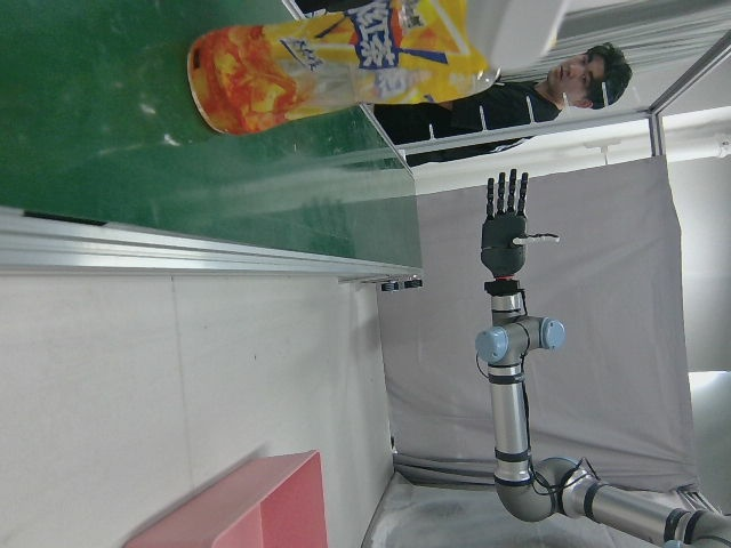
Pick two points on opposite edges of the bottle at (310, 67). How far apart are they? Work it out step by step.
Real span: about 16.8 cm
Edge pixels: (189, 87), (470, 41)
Span in pixels = sqrt((470 - 189)^2 + (87 - 41)^2) = 285 px
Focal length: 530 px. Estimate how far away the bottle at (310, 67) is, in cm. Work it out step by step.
Distance from the camera = focal length * real span / span in pixels = 530 * 16.8 / 285 = 31.2 cm
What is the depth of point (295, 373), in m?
1.00
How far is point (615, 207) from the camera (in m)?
1.61
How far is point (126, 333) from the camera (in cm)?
55.3
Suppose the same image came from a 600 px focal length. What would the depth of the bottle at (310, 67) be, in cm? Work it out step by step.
Distance from the camera = focal length * real span / span in pixels = 600 * 16.8 / 285 = 35.4 cm
